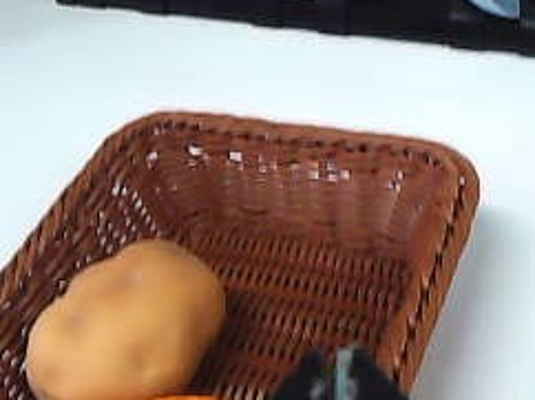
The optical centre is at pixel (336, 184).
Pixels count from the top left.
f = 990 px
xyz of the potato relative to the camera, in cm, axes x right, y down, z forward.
(-8.2, 5.9, 39.5)
